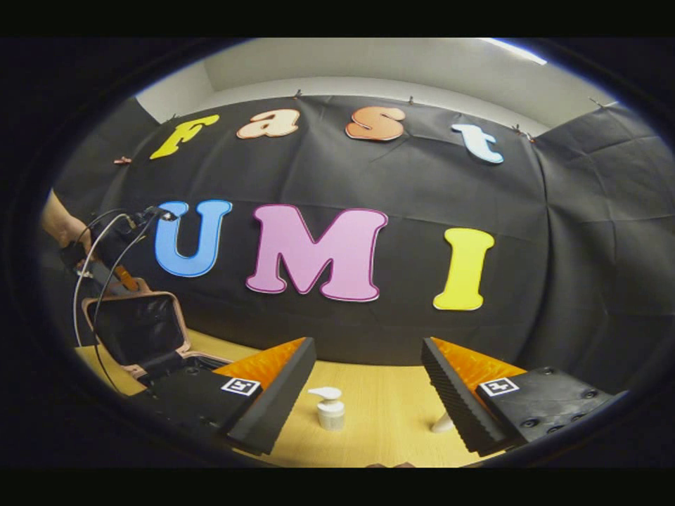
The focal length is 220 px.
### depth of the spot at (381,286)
roughly 53.7cm

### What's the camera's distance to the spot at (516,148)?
roughly 49.4cm

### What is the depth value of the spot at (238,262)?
roughly 57.5cm

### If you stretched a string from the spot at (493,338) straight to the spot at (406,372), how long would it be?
roughly 32.9cm

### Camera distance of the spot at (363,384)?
roughly 47.8cm

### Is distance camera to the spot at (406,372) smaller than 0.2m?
no

